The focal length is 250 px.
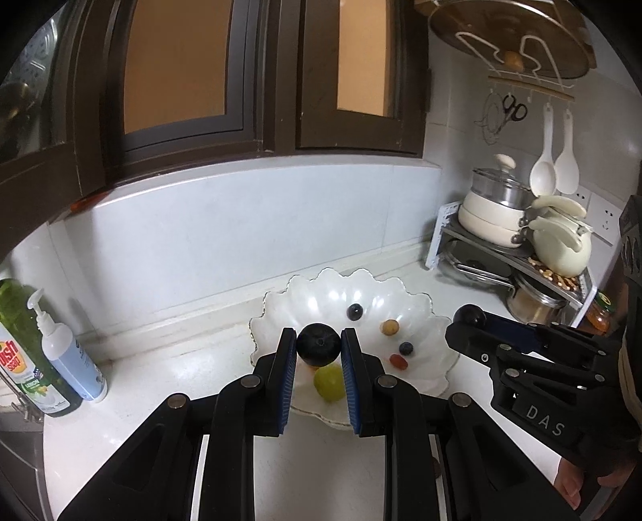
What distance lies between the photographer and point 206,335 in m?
0.378

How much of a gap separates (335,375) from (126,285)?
12.53 inches

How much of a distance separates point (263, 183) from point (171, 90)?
27.1 cm

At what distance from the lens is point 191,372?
12.28 inches

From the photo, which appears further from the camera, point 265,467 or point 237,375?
point 237,375

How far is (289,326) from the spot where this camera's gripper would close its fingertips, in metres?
0.259

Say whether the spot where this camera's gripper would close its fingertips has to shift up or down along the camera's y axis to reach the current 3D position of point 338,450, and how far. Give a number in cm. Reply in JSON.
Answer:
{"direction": "down", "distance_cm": 17.4}

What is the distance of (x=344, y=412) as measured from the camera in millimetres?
257

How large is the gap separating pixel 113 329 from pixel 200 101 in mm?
422

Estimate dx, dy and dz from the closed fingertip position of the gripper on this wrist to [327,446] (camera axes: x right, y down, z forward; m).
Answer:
(0.011, 0.171, 0.108)

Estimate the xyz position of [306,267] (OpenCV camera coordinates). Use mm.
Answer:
(-22, -8, 450)

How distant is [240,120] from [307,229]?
0.813 ft

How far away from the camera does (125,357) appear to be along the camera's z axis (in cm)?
30.9

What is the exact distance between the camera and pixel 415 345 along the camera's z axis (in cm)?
35.1

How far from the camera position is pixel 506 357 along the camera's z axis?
90 mm

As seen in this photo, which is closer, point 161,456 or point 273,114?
point 161,456

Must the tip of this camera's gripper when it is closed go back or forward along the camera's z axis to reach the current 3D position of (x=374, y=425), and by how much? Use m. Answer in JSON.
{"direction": "back", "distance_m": 0.069}

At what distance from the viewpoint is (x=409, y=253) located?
0.579 meters

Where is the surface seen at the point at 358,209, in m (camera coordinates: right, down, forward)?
(0.074, -0.117, 0.445)

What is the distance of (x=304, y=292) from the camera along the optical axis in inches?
16.07

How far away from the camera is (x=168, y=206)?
0.272m

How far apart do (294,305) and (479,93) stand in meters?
0.652

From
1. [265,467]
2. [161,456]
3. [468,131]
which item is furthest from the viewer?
[468,131]

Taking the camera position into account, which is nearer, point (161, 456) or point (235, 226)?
point (161, 456)

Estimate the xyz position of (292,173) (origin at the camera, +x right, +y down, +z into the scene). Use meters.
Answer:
(-0.038, -0.146, 0.344)

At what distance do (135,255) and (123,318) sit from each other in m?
0.114

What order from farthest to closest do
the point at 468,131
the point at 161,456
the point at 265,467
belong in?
the point at 468,131, the point at 265,467, the point at 161,456
